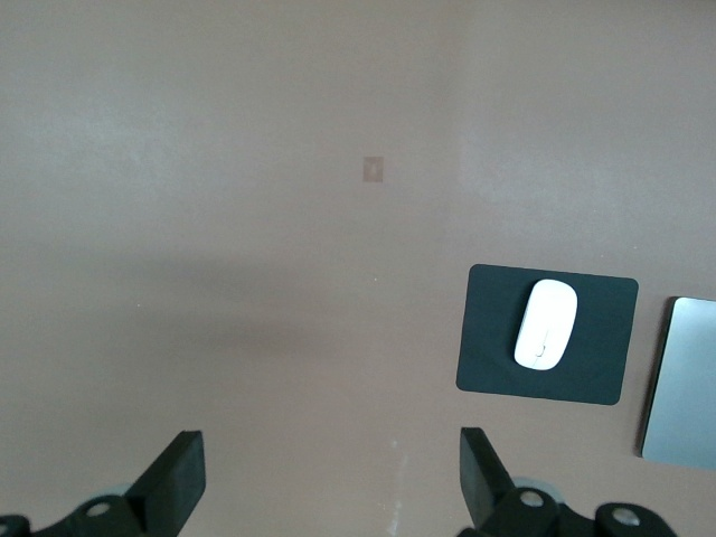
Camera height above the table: 0.536 m
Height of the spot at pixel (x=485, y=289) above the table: 0.000 m
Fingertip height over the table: 0.381 m
